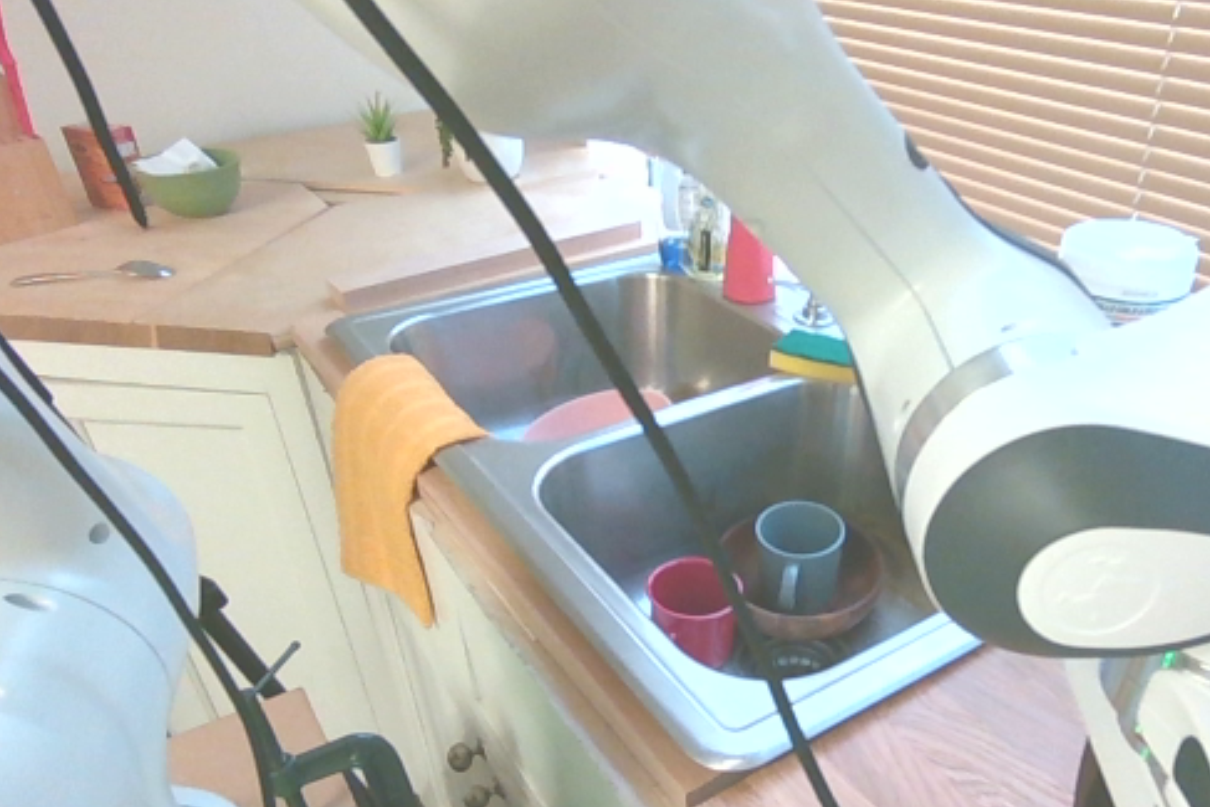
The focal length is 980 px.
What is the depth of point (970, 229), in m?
0.36
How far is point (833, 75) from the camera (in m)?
0.31
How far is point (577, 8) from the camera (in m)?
0.20
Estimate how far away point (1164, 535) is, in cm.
27.2
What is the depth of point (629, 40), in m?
0.21
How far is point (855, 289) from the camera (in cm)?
36.1
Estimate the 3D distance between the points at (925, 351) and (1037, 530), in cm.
9.2
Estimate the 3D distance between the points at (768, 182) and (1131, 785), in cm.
28.8
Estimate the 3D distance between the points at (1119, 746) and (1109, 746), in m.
0.01
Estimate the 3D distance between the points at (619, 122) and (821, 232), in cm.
11.5
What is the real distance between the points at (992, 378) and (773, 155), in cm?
10.4
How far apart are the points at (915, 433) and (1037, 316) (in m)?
0.06
